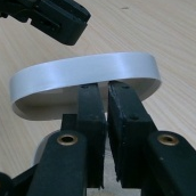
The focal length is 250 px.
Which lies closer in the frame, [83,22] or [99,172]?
[99,172]

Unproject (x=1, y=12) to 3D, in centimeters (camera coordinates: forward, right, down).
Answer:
(18.1, -7.3, -6.5)

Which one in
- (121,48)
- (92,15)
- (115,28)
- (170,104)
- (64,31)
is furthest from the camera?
(92,15)

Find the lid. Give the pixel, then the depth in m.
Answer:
(86,74), 0.099 m

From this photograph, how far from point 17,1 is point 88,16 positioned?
0.189ft

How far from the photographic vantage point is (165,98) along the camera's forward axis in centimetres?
32.3

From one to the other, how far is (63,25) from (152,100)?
17.0 cm

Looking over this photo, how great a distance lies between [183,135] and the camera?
0.940ft

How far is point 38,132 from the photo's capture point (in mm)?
287

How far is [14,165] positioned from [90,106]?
0.206 meters

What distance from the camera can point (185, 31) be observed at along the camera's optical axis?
1.402 ft

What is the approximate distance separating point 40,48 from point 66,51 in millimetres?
45

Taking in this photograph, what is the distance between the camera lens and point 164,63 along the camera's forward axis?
371 millimetres

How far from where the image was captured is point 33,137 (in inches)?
11.12

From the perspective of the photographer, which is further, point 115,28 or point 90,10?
point 90,10

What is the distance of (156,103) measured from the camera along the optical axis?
31.7 cm

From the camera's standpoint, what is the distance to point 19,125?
29.3 cm

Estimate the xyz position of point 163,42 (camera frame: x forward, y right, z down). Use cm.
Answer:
(40.6, 10.6, -9.0)
